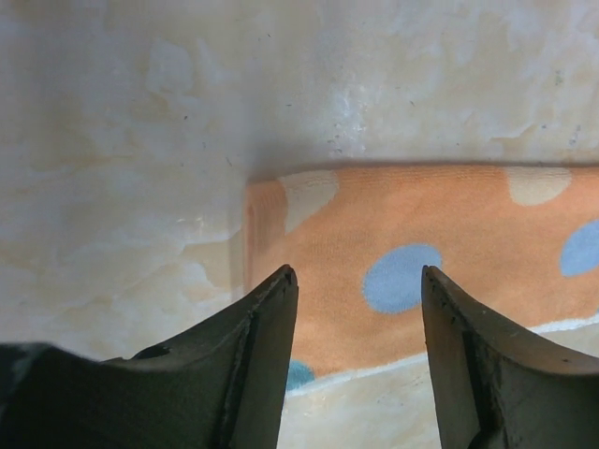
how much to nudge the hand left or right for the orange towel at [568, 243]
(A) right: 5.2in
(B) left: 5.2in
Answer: (A) right: 5.2in
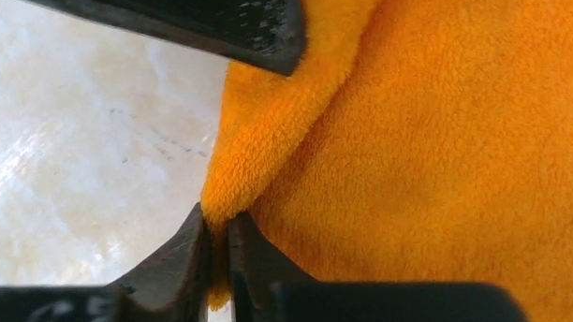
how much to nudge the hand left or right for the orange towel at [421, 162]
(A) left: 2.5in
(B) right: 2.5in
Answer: (B) right: 2.5in
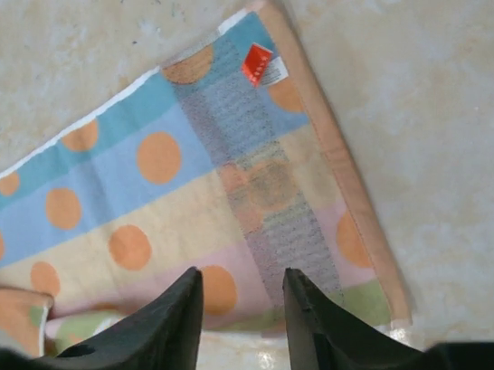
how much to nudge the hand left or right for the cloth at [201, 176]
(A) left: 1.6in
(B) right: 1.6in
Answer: (A) left: 1.6in
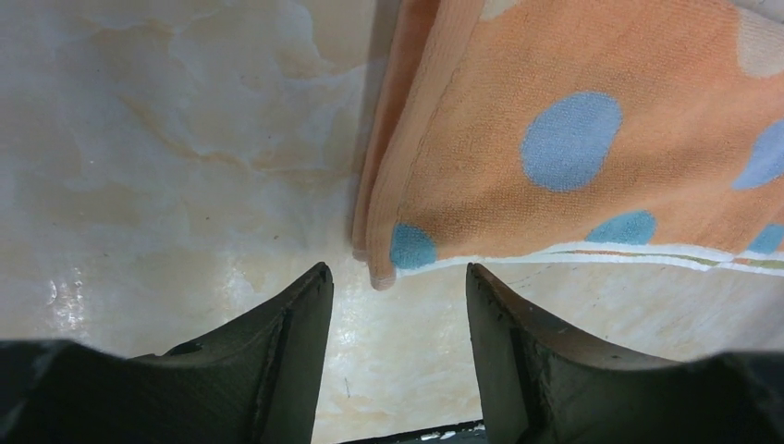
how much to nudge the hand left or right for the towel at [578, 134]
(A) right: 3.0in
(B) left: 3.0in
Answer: (A) right: 3.0in
